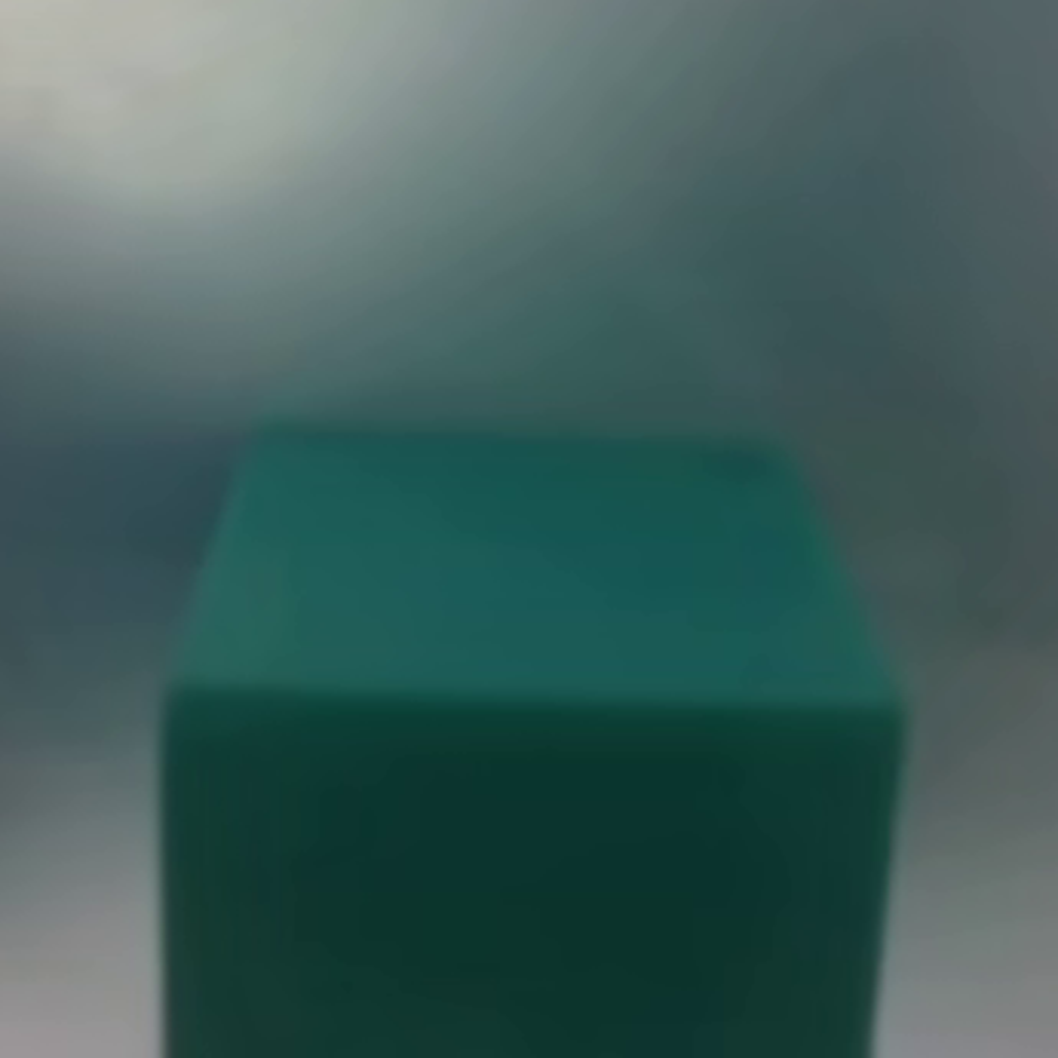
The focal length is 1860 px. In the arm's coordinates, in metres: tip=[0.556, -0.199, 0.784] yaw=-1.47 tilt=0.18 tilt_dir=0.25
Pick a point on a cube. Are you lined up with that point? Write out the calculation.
Cube: pixel (529, 725)
Going straight down, the gripper lands at: (541, 789)
Error right in the image ≈ -0.002 m
Error up in the image ≈ 0.010 m
Image right, in the arm's axes = (cos(yaw), sin(yaw)) = (cos(-1.47), sin(-1.47)) = (0.101, -0.995)
Image up, in the arm's axes = (-sin(yaw), cos(yaw)) = (0.995, 0.101)
Move = error right × image right + error up × image up = -0.002 × (0.101, -0.995) + 0.010 × (0.995, 0.101) = (0.010, 0.003) m
New position = tip + move = (0.556, -0.199) + (0.010, 0.003) = (0.566, -0.196) m
Length of the move = √(0.010² + 0.003²) = 0.010 m
Lined up (within 0.02 m)? 0.010 < 0.02, so yes
